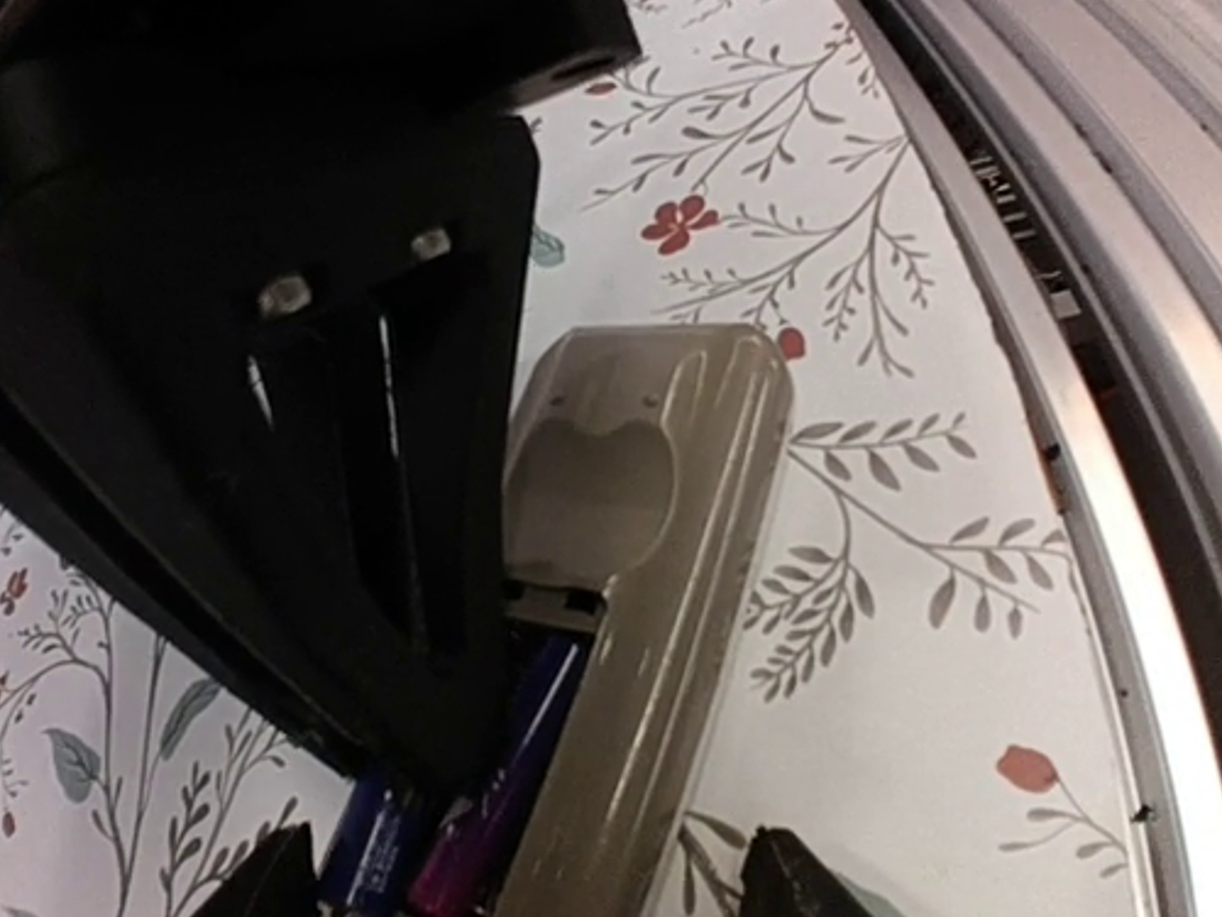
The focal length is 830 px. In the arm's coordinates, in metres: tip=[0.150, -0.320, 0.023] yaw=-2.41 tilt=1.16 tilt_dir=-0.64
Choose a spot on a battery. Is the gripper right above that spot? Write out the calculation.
Battery: at (463, 874)
Spot straight below the gripper: (531, 870)
Offset right in the image ≈ -0.007 m
Offset up in the image ≈ 0.000 m
Image right, in the arm's axes = (cos(yaw), sin(yaw)) = (cos(-2.41), sin(-2.41)) = (-0.744, -0.668)
Image up, in the arm's axes = (-sin(yaw), cos(yaw)) = (0.668, -0.744)
Move = offset right · image right + offset up · image up = -0.007 · (-0.744, -0.668) + 0.000 · (0.668, -0.744) = (0.005, 0.005) m
New position = tip + move = (0.150, -0.320) + (0.005, 0.005) = (0.155, -0.315) m
Distance to move = √(0.005² + 0.005²) = 0.007 m
Lined up (within 0.02 m)? 0.007 < 0.02, so yes
